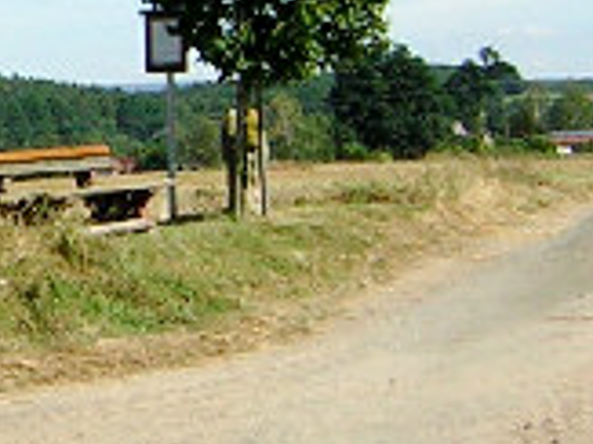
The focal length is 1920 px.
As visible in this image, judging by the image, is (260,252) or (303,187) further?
(303,187)

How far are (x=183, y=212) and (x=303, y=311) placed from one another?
285 inches

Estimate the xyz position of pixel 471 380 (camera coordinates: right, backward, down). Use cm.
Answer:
(90, -1038, 83)

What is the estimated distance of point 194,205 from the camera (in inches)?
891

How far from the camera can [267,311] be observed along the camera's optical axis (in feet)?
44.0

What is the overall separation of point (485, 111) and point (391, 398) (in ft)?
186

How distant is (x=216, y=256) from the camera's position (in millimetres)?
14473

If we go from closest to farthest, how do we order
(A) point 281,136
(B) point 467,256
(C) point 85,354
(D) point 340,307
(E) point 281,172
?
(C) point 85,354, (D) point 340,307, (B) point 467,256, (E) point 281,172, (A) point 281,136

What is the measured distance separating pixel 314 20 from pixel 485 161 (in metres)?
13.2

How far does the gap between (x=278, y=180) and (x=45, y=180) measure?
659 inches

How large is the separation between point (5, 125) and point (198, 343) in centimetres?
6264

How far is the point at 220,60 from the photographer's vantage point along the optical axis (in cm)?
1755

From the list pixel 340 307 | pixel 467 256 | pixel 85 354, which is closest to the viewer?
pixel 85 354

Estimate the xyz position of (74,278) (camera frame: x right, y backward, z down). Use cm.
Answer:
(-149, -1293, 38)

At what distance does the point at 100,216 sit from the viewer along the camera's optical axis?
669 inches

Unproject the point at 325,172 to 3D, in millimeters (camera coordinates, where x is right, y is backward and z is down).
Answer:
(519, -36857, -927)

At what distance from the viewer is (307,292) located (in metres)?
14.5

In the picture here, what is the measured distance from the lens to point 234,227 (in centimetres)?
1608

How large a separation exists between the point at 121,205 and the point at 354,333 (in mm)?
5046

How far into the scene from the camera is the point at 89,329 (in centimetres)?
1213

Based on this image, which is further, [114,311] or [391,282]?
[391,282]

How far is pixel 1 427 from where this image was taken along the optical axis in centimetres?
948
